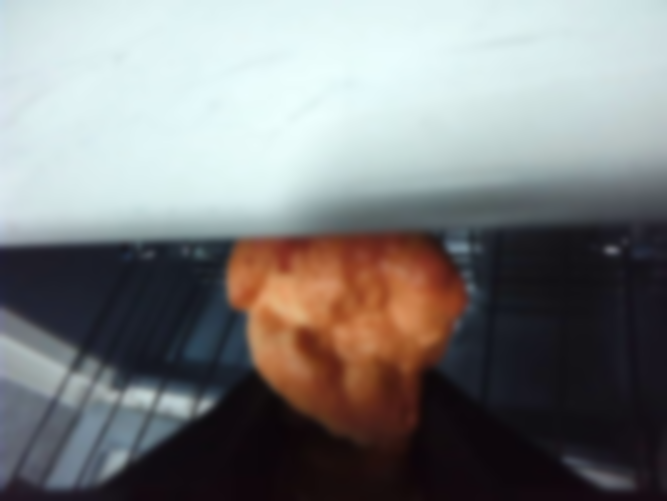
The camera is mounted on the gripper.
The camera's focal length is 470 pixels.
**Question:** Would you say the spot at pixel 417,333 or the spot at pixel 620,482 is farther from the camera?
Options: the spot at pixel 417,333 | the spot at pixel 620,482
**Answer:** the spot at pixel 620,482

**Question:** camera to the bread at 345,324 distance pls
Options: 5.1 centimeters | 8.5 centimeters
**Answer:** 8.5 centimeters

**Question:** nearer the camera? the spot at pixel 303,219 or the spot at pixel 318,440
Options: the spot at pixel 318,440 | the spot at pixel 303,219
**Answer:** the spot at pixel 303,219

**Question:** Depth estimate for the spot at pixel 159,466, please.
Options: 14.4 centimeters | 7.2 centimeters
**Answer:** 7.2 centimeters

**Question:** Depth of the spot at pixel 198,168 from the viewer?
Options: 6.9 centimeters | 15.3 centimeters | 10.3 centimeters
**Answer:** 6.9 centimeters

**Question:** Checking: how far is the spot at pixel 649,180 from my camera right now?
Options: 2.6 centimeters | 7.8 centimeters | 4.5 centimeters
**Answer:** 4.5 centimeters

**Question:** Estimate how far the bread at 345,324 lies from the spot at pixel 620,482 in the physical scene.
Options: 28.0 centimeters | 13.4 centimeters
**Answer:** 13.4 centimeters

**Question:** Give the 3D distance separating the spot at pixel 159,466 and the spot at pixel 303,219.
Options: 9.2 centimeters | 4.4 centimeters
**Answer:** 4.4 centimeters

